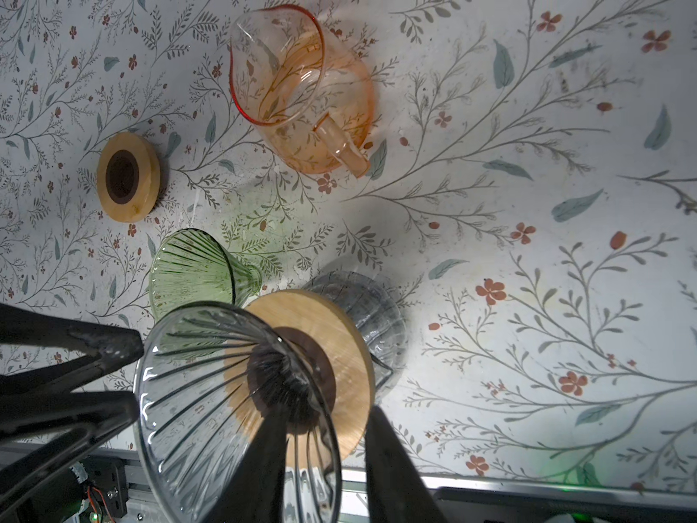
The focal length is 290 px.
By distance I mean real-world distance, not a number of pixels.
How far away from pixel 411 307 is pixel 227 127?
0.260 meters

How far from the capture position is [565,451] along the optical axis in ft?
0.744

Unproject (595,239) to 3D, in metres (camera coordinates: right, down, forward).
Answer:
(0.168, -0.015, 0.215)

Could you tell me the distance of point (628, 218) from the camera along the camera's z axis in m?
0.209

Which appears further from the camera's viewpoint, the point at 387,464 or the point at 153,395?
the point at 153,395

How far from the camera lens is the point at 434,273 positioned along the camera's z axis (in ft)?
0.816

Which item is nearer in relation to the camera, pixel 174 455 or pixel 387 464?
pixel 387 464

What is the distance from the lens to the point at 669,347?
206mm

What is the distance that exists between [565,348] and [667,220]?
0.098m

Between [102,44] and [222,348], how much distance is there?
1.530 ft

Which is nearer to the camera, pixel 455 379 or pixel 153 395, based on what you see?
pixel 153 395

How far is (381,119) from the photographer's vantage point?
25.7 cm

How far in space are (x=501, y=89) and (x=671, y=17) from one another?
0.311ft

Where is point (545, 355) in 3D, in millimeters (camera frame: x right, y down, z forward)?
(142, 64, 227)

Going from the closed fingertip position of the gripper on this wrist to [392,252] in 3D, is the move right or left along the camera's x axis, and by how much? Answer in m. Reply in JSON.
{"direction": "right", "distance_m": 0.046}

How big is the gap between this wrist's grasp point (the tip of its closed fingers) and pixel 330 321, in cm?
7.1

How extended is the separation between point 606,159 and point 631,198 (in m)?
0.029

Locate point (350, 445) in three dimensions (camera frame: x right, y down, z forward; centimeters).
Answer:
(0.0, 9.4, 16.2)

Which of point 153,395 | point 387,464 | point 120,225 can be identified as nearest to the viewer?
point 387,464

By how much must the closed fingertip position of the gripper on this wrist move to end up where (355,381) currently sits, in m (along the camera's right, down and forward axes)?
(0.011, 0.012, 0.066)

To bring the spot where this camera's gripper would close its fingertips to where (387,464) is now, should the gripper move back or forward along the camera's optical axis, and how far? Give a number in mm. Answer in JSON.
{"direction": "back", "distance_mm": 22}

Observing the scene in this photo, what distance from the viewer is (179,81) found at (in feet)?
1.074

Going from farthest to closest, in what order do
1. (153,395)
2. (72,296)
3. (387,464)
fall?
(72,296)
(153,395)
(387,464)

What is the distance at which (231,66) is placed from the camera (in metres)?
0.201

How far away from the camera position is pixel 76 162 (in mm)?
394

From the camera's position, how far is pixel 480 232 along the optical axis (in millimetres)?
237

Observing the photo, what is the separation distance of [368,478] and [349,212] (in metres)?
0.211
